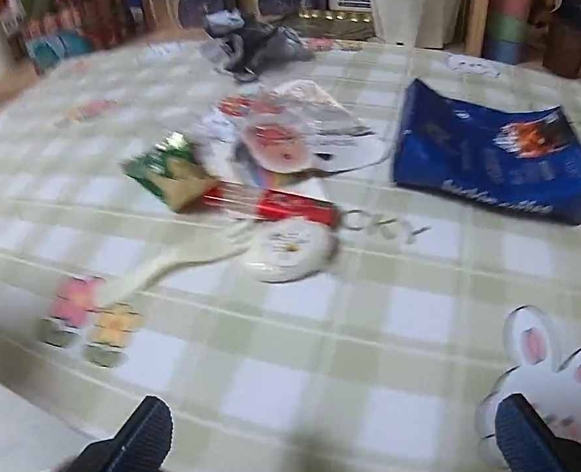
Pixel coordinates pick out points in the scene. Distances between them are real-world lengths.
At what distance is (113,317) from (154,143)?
196mm

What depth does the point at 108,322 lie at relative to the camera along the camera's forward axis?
219mm

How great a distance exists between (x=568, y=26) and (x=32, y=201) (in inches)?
30.11

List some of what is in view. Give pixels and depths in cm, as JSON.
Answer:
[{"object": "flat cream plastic fork", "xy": [181, 255], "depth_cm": 24.9}]

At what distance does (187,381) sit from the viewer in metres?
0.188

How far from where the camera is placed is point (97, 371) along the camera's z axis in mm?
196

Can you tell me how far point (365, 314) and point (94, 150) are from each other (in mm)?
319

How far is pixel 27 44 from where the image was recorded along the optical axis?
72.0cm

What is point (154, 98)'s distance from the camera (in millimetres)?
442

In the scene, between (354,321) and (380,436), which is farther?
(354,321)

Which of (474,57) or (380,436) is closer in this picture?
(380,436)

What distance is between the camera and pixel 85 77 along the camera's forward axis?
57.0 cm

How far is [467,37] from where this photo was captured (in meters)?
0.508

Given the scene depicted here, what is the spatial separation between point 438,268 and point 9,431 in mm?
913

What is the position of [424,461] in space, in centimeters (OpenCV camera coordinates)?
(5.7, 9.7, 14.8)

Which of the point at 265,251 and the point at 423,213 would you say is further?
the point at 423,213

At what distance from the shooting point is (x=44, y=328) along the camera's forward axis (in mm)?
220

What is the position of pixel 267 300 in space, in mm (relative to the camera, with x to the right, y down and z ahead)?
(-13, 35, 220)
